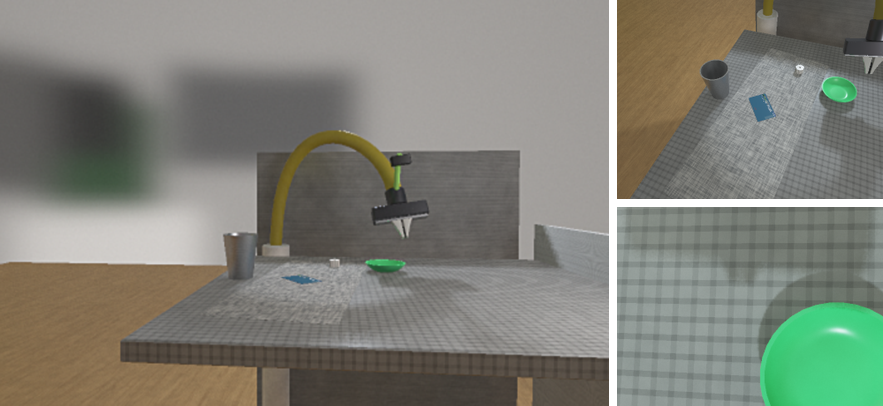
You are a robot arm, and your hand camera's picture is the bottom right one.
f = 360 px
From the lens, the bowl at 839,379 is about 24 cm away.
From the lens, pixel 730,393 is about 25 cm away.
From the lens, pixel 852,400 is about 24 cm away.
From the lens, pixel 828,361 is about 24 cm away.
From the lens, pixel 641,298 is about 27 cm away.
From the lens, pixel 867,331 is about 24 cm away.
